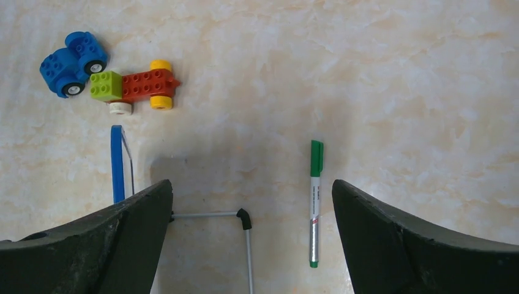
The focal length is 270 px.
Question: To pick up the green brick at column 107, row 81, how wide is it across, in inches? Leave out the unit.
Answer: 1.5

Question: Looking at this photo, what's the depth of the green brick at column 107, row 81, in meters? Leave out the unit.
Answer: 0.330

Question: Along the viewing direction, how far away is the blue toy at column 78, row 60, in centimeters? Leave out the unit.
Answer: 36.9

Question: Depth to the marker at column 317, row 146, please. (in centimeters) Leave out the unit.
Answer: 29.9

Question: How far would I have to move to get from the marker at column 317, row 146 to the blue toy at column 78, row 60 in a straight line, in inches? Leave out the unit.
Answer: 13.8

